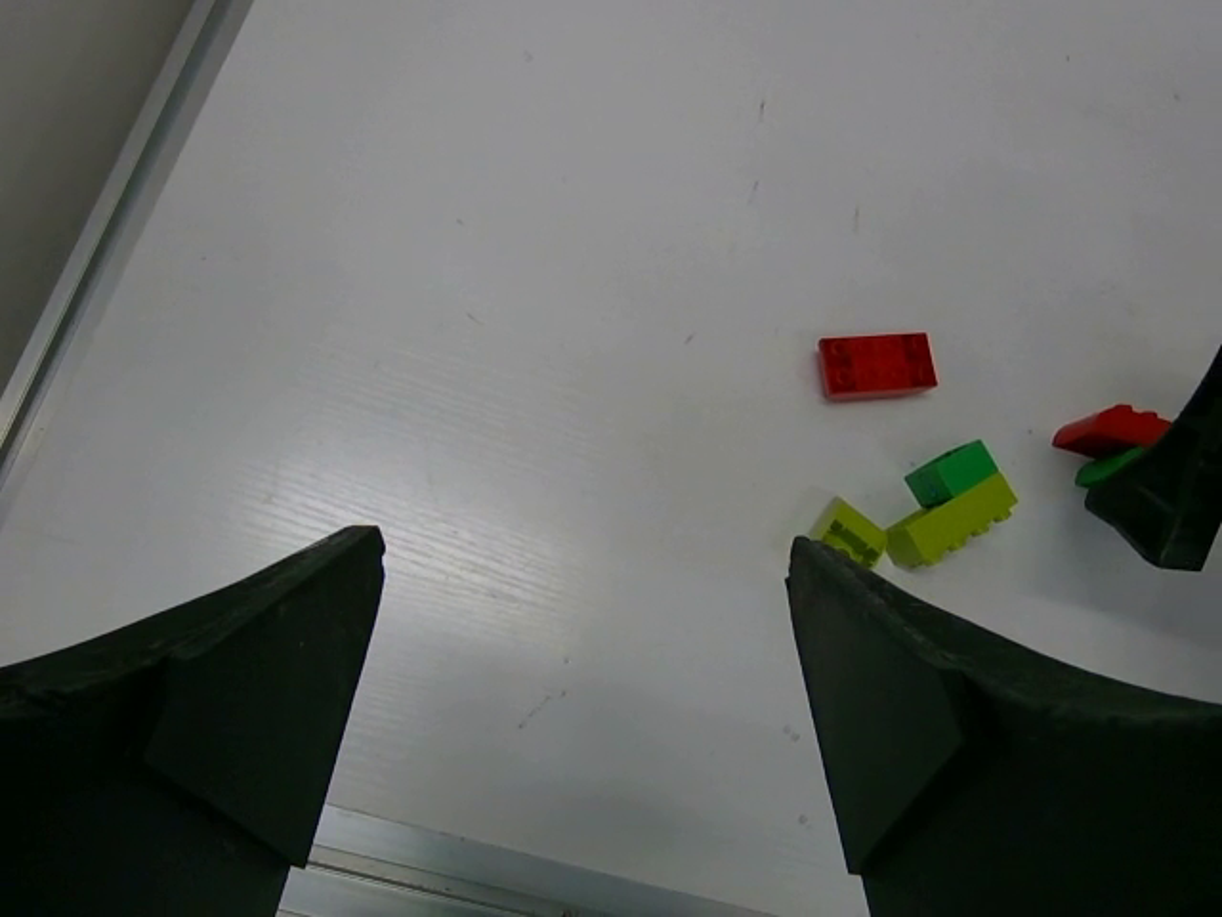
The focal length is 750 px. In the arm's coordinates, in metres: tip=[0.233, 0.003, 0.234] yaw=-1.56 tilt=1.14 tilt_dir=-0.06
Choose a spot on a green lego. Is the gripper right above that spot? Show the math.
Green lego: at (965, 467)
Where the gripper would land: (527, 612)
Offset right in the image: about 0.219 m
Offset up in the image: about 0.076 m
Image right, in the arm's axes = (cos(yaw), sin(yaw)) = (cos(-1.56), sin(-1.56)) = (0.011, -1.000)
Image up, in the arm's axes = (-sin(yaw), cos(yaw)) = (1.000, 0.011)
Move = offset right * image right + offset up * image up = 0.219 * (0.011, -1.000) + 0.076 * (1.000, 0.011) = (0.078, -0.218) m
Target = tip + move = (0.233, 0.003) + (0.078, -0.218) = (0.311, -0.215) m
Length of the move = sqrt(0.078^2 + (-0.218)^2) = 0.232 m
Lined up (within 0.02 m)? 0.232 >= 0.02, so no
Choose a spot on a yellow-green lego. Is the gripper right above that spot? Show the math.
Yellow-green lego: at (927, 535)
Where the gripper would land: (527, 612)
Offset right in the image: about 0.195 m
Offset up in the image: about 0.039 m
Image right, in the arm's axes = (cos(yaw), sin(yaw)) = (cos(-1.56), sin(-1.56)) = (0.011, -1.000)
Image up, in the arm's axes = (-sin(yaw), cos(yaw)) = (1.000, 0.011)
Move = offset right * image right + offset up * image up = 0.195 * (0.011, -1.000) + 0.039 * (1.000, 0.011) = (0.041, -0.195) m
Target = tip + move = (0.233, 0.003) + (0.041, -0.195) = (0.274, -0.192) m
Length of the move = sqrt(0.041^2 + (-0.195)^2) = 0.199 m
Lined up (within 0.02 m)? 0.199 >= 0.02, so no
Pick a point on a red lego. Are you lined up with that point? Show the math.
Red lego: at (875, 363)
Where the gripper would land: (527, 612)
Offset right in the image: about 0.180 m
Offset up in the image: about 0.134 m
Image right, in the arm's axes = (cos(yaw), sin(yaw)) = (cos(-1.56), sin(-1.56)) = (0.011, -1.000)
Image up, in the arm's axes = (-sin(yaw), cos(yaw)) = (1.000, 0.011)
Move = offset right * image right + offset up * image up = 0.180 * (0.011, -1.000) + 0.134 * (1.000, 0.011) = (0.136, -0.179) m
Target = tip + move = (0.233, 0.003) + (0.136, -0.179) = (0.369, -0.176) m
Length of the move = sqrt(0.136^2 + (-0.179)^2) = 0.225 m
Lined up (within 0.02 m)? 0.225 >= 0.02, so no
